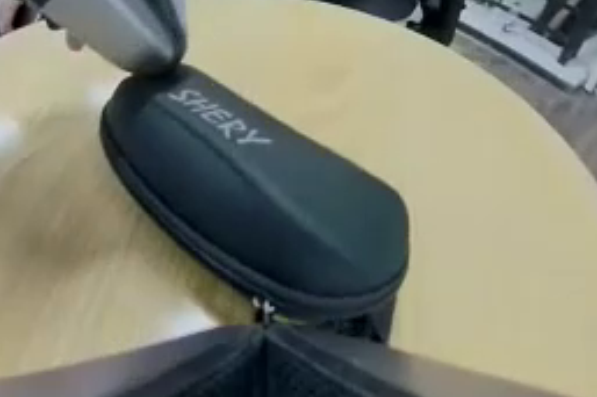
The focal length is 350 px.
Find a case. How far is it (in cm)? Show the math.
Position in the image: (254, 177)
Edge pixels: (214, 273), (300, 135)
Span in the image = sqrt((300 - 214)**2 + (273 - 135)**2) = 163 px
Physical span ~ 6.1 cm
Distance from the camera = focal length * physical span / span in the image = 350 * 6.1 / 163 = 13.1 cm
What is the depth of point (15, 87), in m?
0.255
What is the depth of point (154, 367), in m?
0.075
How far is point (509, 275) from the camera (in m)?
0.145
